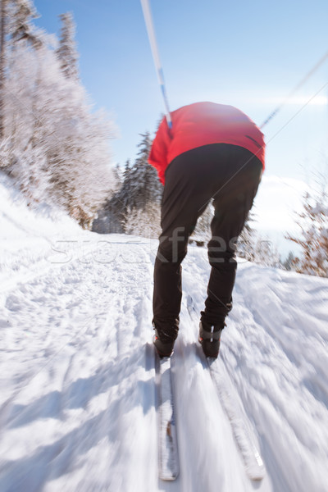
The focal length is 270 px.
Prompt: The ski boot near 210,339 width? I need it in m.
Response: 0.106 metres

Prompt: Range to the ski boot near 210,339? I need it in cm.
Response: 135.1 centimetres

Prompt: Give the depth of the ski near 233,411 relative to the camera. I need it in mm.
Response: 1023 millimetres

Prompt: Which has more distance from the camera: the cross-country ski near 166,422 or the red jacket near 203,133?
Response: The red jacket

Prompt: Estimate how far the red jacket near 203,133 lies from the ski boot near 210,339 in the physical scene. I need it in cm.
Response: 95.8 centimetres

